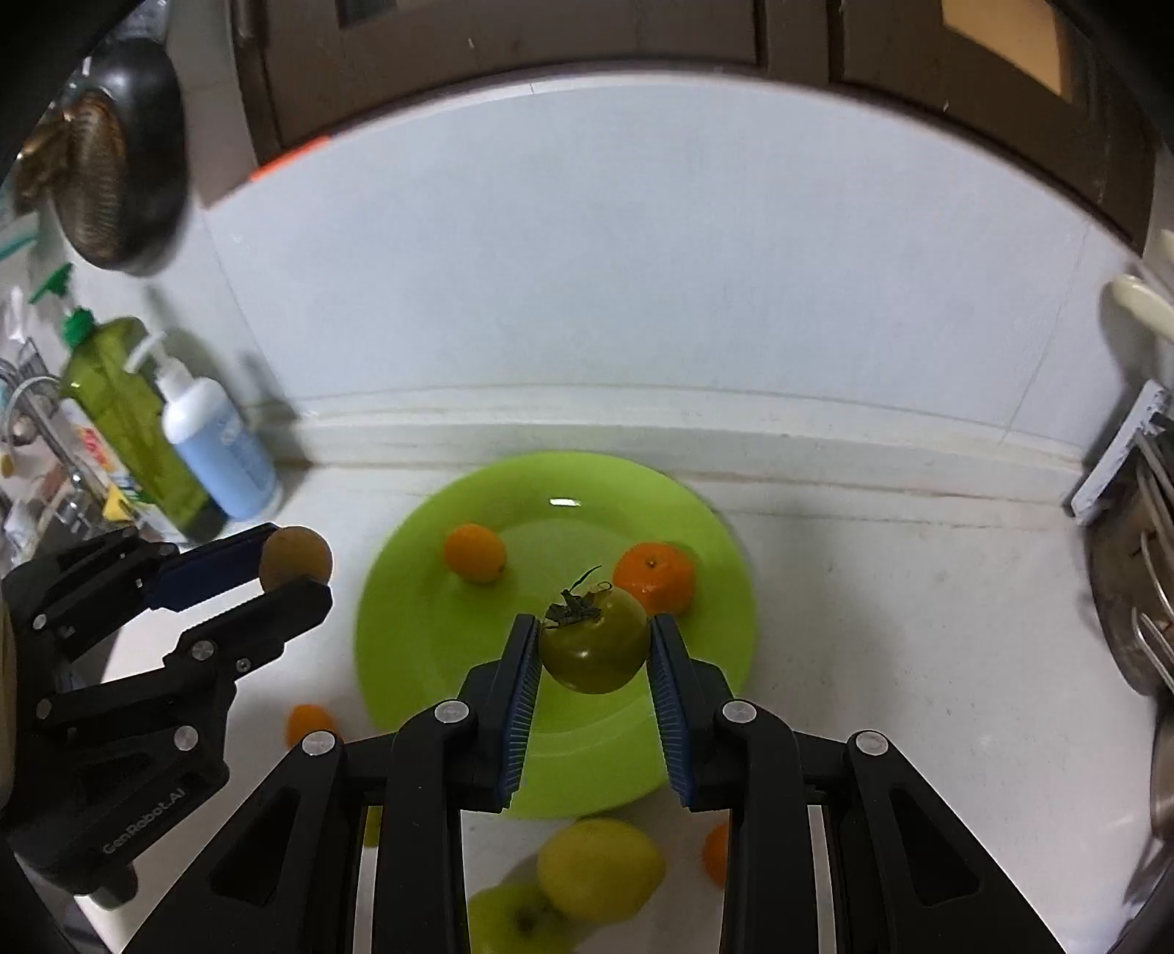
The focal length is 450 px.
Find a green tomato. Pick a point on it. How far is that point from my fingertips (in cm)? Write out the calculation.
Where the fingertips would meet: at (597, 629), depth ~ 12.9 cm
Green tomato: at (593, 654), depth ~ 10.2 cm
Ahead = object depth - fingertip depth = 10.2 - 12.9 = -2.7 cm
Right of the fingertips ~ -0.1 cm
Down from the fingertips ~ -0.2 cm
Distance = sqrt(ahead**2 + right**2 + down**2) = sqrt((-2.7)**2 + (-0.1)**2 + (-0.2)**2) = 2.7 cm
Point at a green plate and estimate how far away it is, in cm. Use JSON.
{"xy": [564, 514], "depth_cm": 28.3}
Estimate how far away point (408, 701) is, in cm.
20.5
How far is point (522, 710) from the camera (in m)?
0.09
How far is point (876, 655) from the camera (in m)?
0.21
